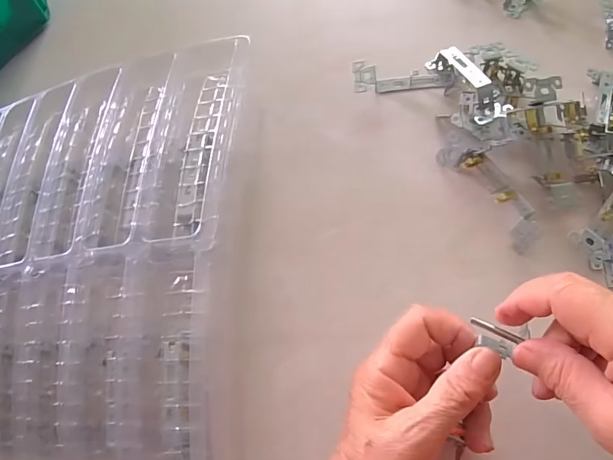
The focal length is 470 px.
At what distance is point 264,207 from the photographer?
1.291ft

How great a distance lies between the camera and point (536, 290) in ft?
0.660

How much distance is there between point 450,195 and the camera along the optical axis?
359mm

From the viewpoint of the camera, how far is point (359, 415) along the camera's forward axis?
9.63 inches

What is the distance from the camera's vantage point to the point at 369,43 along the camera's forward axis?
43.8 cm

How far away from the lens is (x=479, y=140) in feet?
1.153

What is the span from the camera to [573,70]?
389mm

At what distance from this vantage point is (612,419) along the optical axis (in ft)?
0.512

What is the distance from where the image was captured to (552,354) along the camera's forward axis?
19.7 cm
